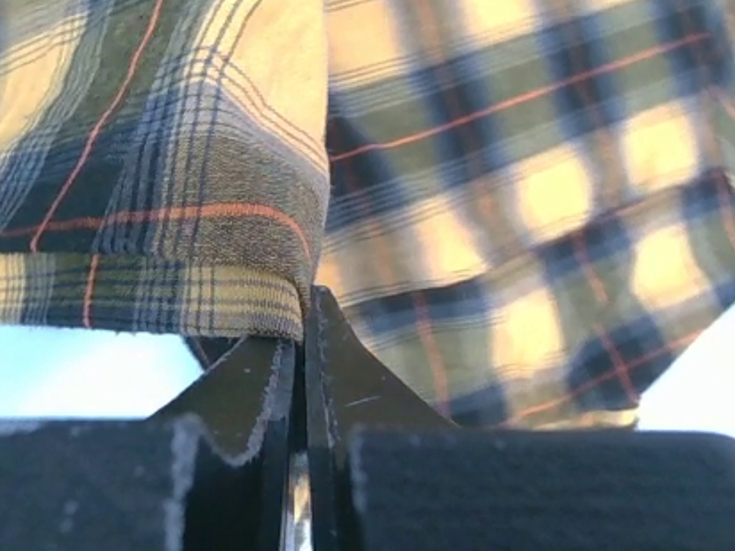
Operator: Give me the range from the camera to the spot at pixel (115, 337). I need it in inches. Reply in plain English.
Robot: Relative to the camera, the spot at pixel (115, 337) sits at a depth of 14.2 in.
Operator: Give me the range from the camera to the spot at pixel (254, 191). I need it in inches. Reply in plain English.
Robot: Relative to the camera, the spot at pixel (254, 191) sits at a depth of 5.1 in.
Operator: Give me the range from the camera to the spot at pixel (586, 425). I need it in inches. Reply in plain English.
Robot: Relative to the camera, the spot at pixel (586, 425) sits at a depth of 18.3 in.
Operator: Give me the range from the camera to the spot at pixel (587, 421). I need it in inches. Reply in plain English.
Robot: Relative to the camera, the spot at pixel (587, 421) sits at a depth of 18.3 in.
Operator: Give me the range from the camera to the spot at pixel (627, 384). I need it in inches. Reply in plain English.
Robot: Relative to the camera, the spot at pixel (627, 384) sits at a depth of 18.5 in.
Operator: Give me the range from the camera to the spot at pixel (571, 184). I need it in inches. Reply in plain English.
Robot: Relative to the camera, the spot at pixel (571, 184) sits at a depth of 18.3 in.
